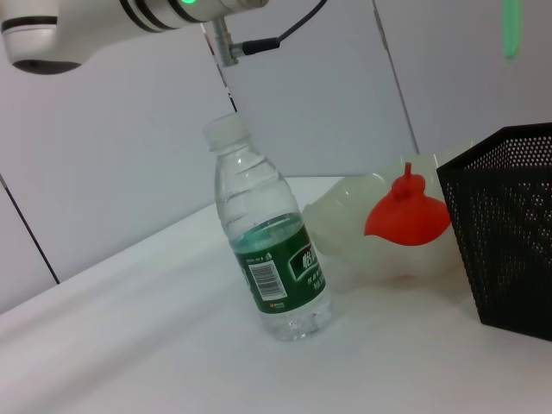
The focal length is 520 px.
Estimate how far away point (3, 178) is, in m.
0.812
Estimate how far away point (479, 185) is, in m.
0.290
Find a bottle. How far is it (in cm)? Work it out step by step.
Position in the image: (268, 250)
Opposite edges: (218, 119), (310, 333)
Size in pixels = sqrt((310 - 218)**2 + (333 - 119)**2) = 233 px
Real size ~ 17.8 cm
Depth = focal length * real size / size in pixels = 520 * 17.8 / 233 = 39.7 cm
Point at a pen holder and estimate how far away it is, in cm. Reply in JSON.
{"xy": [509, 234], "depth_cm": 29.2}
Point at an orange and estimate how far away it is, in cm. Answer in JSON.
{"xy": [407, 211], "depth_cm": 42.9}
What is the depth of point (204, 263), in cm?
67.3
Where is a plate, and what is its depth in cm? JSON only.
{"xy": [345, 224], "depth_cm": 52.2}
